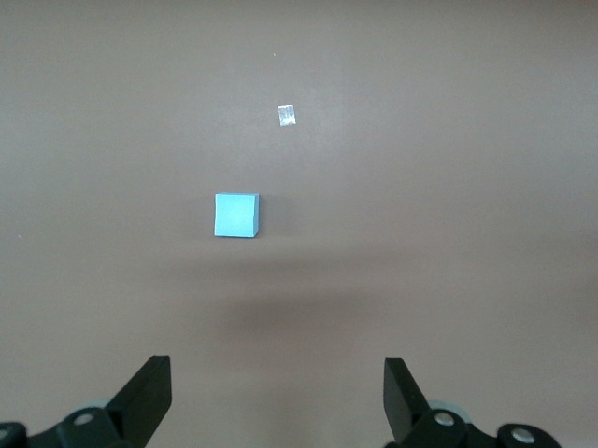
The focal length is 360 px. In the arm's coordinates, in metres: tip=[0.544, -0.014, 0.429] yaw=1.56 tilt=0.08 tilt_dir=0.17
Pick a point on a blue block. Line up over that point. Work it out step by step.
Blue block: at (237, 209)
Going straight down, the gripper lands at: (291, 222)
Gap right in the image ≈ -0.079 m
Gap up in the image ≈ 0.028 m
Image right, in the arm's axes = (cos(yaw), sin(yaw)) = (cos(1.56), sin(1.56)) = (0.011, 1.000)
Image up, in the arm's axes = (-sin(yaw), cos(yaw)) = (-1.000, 0.011)
Move = gap right × image right + gap up × image up = -0.079 × (0.011, 1.000) + 0.028 × (-1.000, 0.011) = (-0.029, -0.079) m
Goal = tip + move = (0.544, -0.014) + (-0.029, -0.079) = (0.515, -0.093) m
Distance to move = √((-0.029)² + (-0.079)²) = 0.084 m
Lined up already (within 0.02 m)? 0.084 ≥ 0.02, so no
